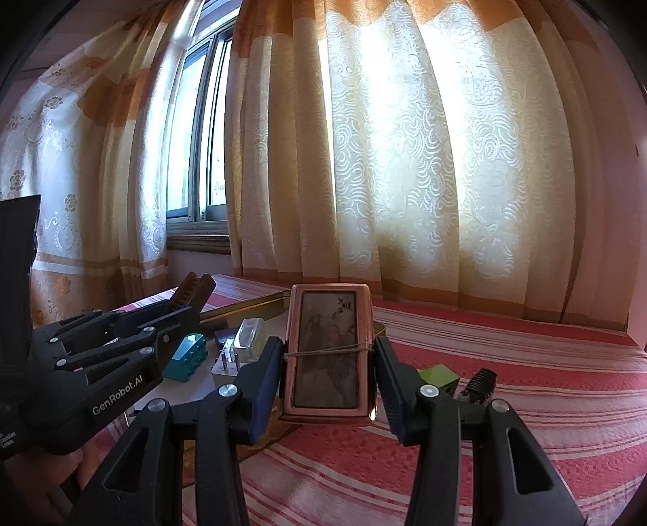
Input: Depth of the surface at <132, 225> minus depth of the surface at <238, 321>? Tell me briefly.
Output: by 0.395 m
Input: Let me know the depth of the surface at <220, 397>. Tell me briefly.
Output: Around 0.070 m.
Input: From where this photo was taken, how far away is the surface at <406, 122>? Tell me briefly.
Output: 0.390 m from the camera.
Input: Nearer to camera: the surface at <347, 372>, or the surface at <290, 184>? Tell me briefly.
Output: Should be the surface at <347, 372>.
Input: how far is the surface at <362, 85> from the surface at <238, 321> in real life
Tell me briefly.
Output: 0.525 m
